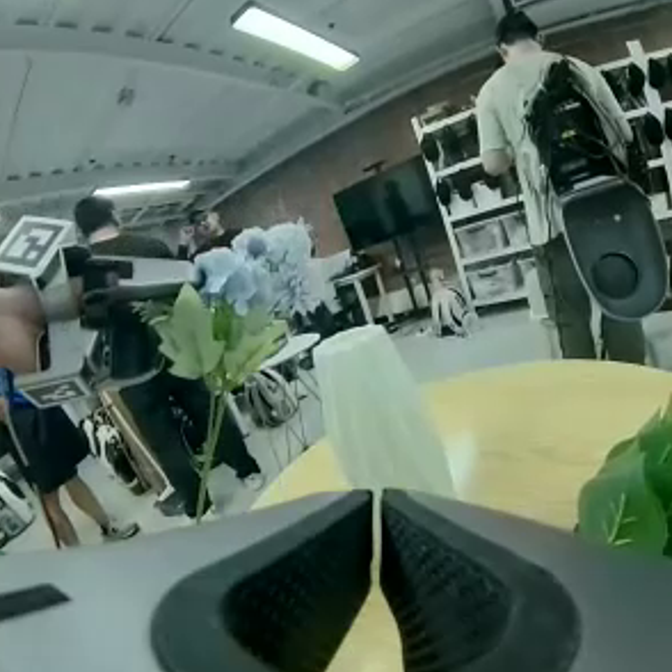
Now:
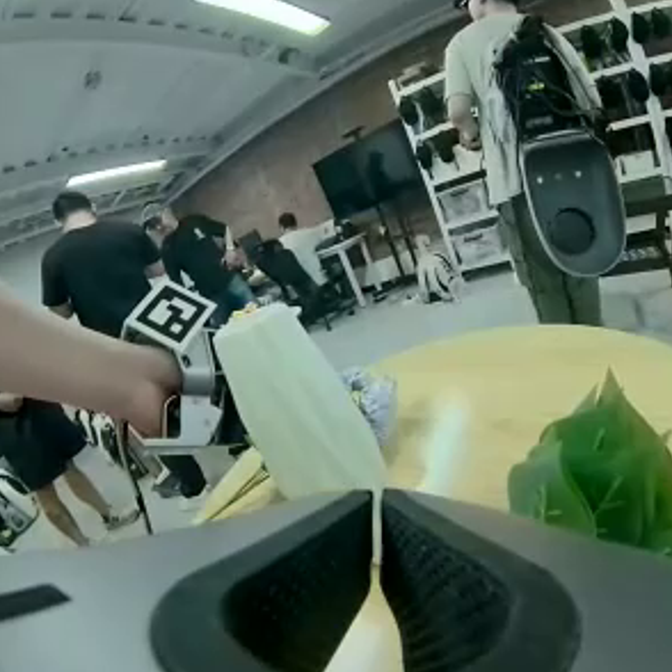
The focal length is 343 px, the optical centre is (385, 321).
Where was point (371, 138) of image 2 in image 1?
[391, 172]
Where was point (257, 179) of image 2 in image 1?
[276, 206]
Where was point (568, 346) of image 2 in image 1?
[599, 380]
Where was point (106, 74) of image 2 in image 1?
[139, 92]
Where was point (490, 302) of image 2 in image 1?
[502, 338]
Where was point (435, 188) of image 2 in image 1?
[452, 224]
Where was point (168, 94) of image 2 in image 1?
[196, 117]
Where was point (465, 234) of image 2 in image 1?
[479, 270]
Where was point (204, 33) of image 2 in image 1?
[237, 60]
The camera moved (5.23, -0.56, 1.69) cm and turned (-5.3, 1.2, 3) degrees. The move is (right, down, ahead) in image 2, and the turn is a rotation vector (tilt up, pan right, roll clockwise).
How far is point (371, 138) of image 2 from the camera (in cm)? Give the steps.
In image 1: (391, 172)
Lens distortion: too large to triangulate
Estimated depth: about 329.9 cm
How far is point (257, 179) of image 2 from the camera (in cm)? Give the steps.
In image 1: (276, 206)
Lens distortion: too large to triangulate
Estimated depth: about 431.7 cm
